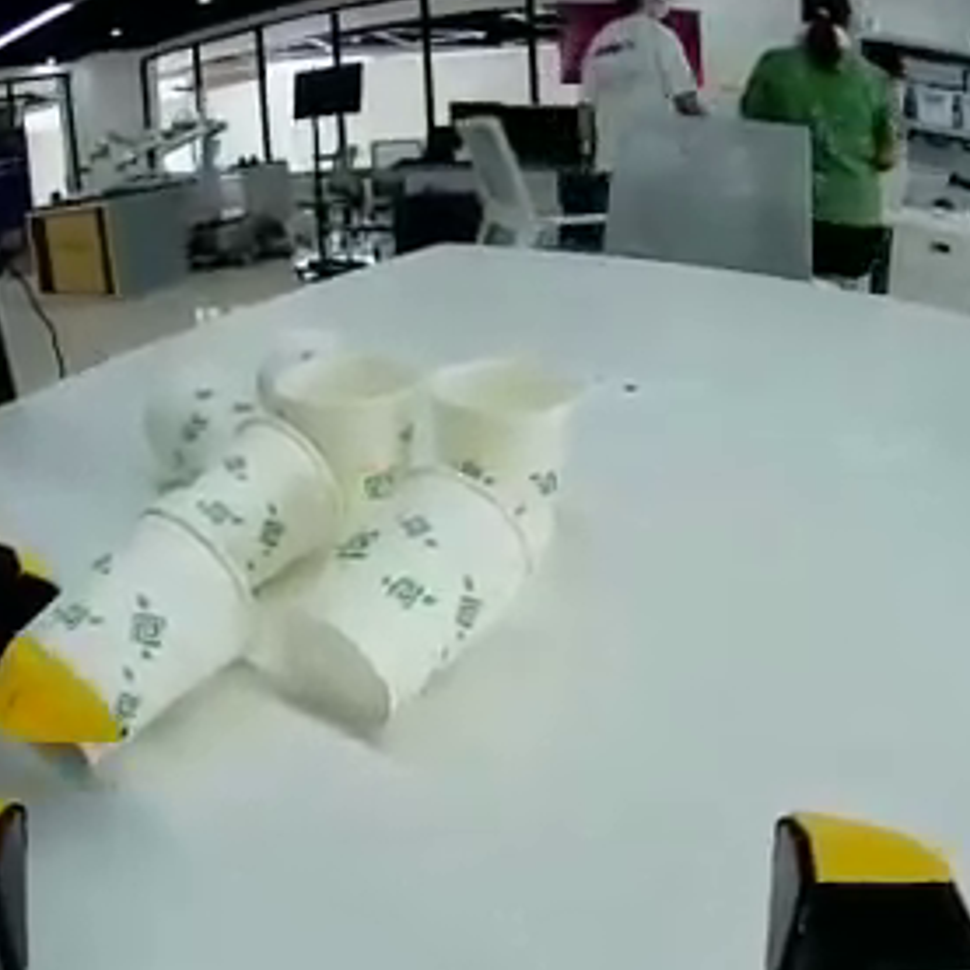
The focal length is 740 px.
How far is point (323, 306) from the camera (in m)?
0.886
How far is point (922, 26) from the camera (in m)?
3.233
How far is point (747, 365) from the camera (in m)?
0.614
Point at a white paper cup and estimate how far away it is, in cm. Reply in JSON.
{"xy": [432, 565], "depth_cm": 25.8}
